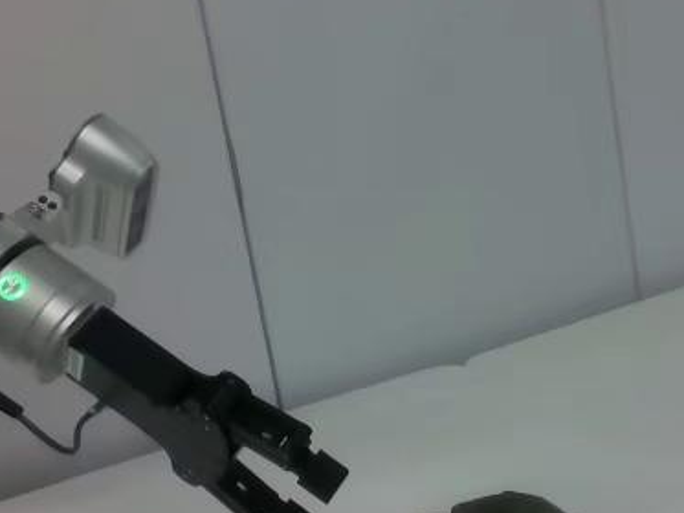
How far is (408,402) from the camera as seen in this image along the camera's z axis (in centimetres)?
88.8

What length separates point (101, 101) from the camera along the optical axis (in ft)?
2.804

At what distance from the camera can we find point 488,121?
985 mm

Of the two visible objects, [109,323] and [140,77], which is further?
[140,77]

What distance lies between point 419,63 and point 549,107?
5.49 inches

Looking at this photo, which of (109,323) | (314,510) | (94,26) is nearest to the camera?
(109,323)

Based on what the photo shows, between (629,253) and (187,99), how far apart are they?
0.457 metres

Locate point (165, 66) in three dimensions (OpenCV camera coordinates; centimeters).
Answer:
(-13.6, -14.7, 86.9)

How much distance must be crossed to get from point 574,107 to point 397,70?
0.186 meters

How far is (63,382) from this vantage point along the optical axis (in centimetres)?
87.7

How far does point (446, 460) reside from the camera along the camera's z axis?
742 millimetres

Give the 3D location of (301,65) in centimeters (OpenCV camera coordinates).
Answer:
(-3.3, -15.7, 91.1)

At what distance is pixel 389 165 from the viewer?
0.952m

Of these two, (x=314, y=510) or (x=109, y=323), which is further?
(x=314, y=510)

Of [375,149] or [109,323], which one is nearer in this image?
[109,323]

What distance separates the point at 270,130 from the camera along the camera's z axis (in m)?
0.908

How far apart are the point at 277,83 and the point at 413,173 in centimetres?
14.5

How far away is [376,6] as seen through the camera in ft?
3.049

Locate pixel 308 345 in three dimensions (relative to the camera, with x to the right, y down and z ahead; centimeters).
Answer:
(-2.8, 7.5, 94.4)

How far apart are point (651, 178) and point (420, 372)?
30.8cm

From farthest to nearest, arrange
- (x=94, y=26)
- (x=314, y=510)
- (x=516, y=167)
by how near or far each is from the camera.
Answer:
(x=516, y=167), (x=94, y=26), (x=314, y=510)

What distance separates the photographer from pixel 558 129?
1015mm

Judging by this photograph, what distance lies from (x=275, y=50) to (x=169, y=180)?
0.136 meters
